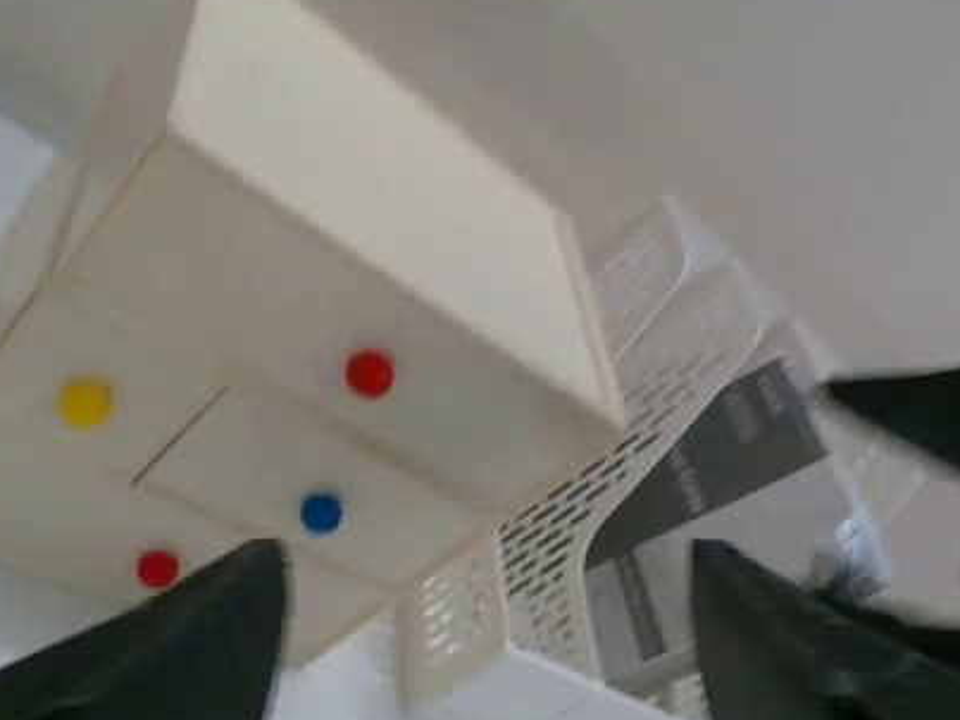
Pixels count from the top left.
Out of the blue knob @ [322, 509] and the red knob @ [370, 370], which is closer to where the gripper's fingertips are?
The red knob.

Centring the drawer @ [253, 461] horizontally in the frame: does it need to travel right or left?
Right.

